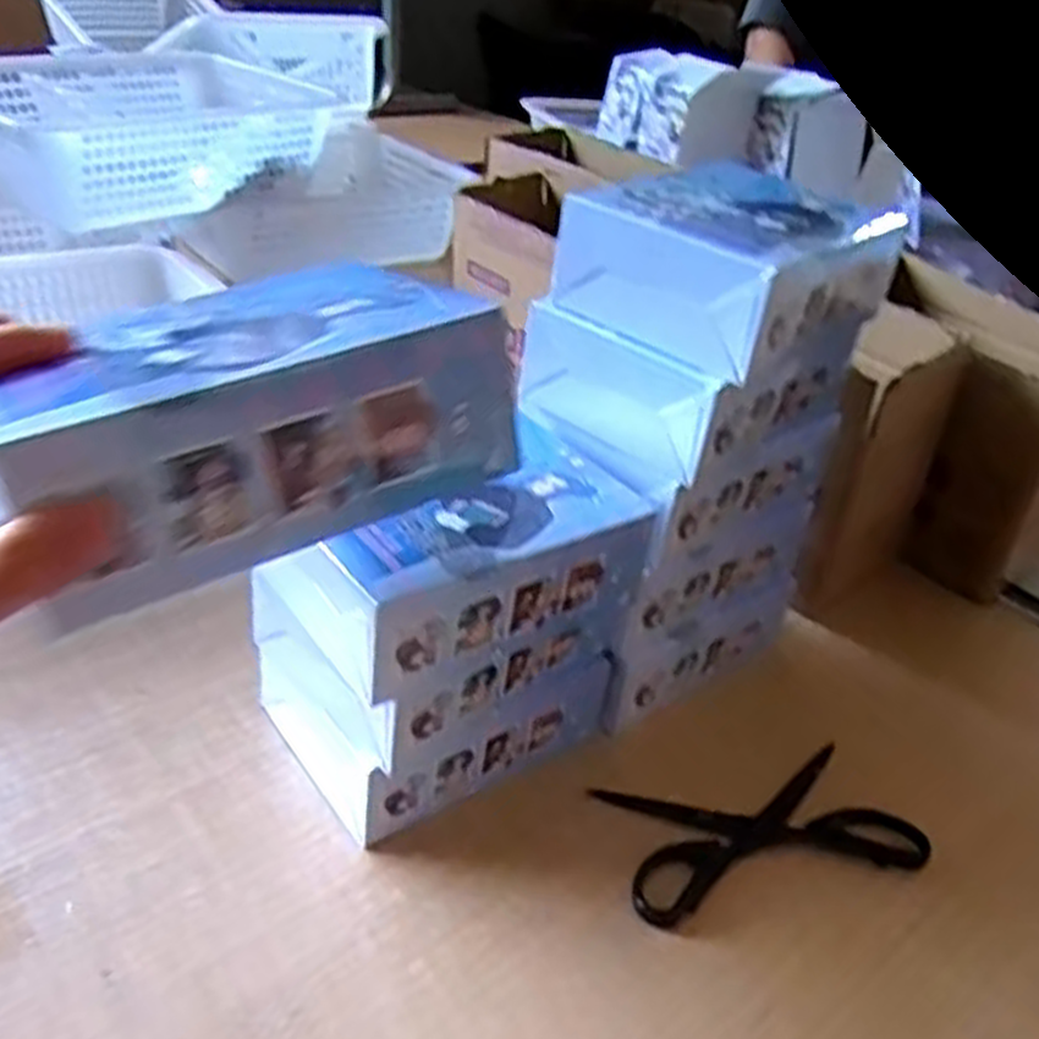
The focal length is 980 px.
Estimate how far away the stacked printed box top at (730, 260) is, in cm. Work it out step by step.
Edge pixels: (560, 211), (879, 308)
Actual size parallel to the image plane ≈ 16.7 cm
Apparent size = √((879 − 560)² + (308 − 211)²) = 333 px
Distance = focal length × actual size / apparent size = 980 × 16.7 / 333 = 49.1 cm
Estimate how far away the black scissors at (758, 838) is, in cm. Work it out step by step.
Edge pixels: (633, 907), (926, 835)
Actual size parallel to the image plane ≈ 15.4 cm
Apparent size = √((926 − 633)² + (907 − 835)²) = 302 px
Distance = focal length × actual size / apparent size = 980 × 15.4 / 302 = 50.0 cm
